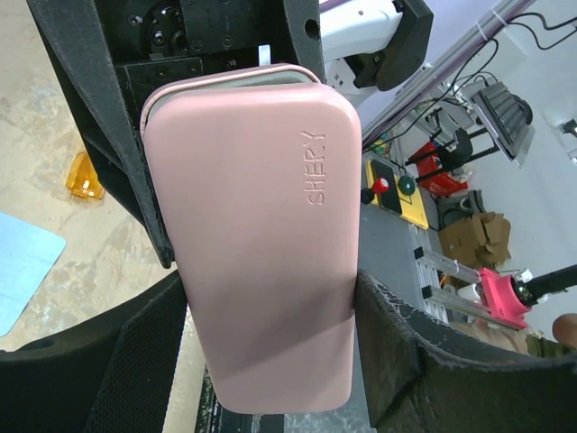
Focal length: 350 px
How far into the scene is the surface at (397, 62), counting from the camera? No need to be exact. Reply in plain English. I'd estimate 38 centimetres.
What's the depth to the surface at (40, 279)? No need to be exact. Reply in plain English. Estimated at 43 centimetres.
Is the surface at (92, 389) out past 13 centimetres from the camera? no
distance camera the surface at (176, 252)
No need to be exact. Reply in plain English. Looks like 12 centimetres.
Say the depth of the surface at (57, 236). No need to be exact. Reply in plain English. I'd estimate 46 centimetres.
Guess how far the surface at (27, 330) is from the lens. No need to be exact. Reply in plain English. The camera is 39 centimetres from the surface at (27, 330).
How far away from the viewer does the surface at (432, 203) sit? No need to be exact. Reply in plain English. 311 centimetres from the camera.
